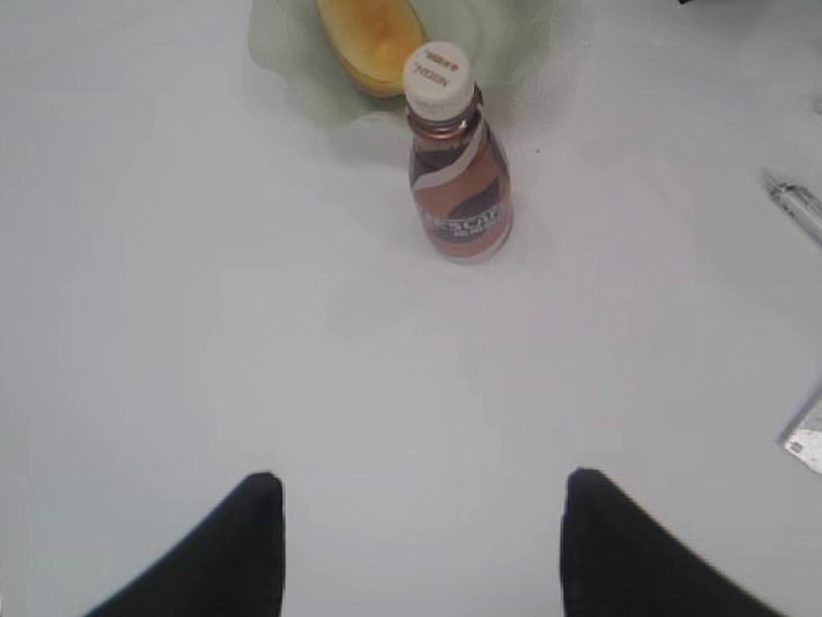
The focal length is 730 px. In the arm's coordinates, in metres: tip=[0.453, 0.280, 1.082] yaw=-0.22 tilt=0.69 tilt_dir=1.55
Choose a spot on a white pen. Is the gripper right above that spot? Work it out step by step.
White pen: at (791, 198)
Going straight down, the gripper lands at: (508, 554)
Gap right in the image ≈ 0.177 m
Gap up in the image ≈ 0.207 m
Image right, in the arm's axes = (cos(yaw), sin(yaw)) = (cos(-0.22), sin(-0.22)) = (0.976, -0.218)
Image up, in the arm's axes = (-sin(yaw), cos(yaw)) = (0.218, 0.976)
Move = gap right × image right + gap up × image up = 0.177 × (0.976, -0.218) + 0.207 × (0.218, 0.976) = (0.218, 0.163) m
Target = tip + move = (0.453, 0.280) + (0.218, 0.163) = (0.671, 0.443) m
Distance to move = √(0.218² + 0.163²) = 0.272 m
Lined up (within 0.02 m)? 0.272 ≥ 0.02, so no
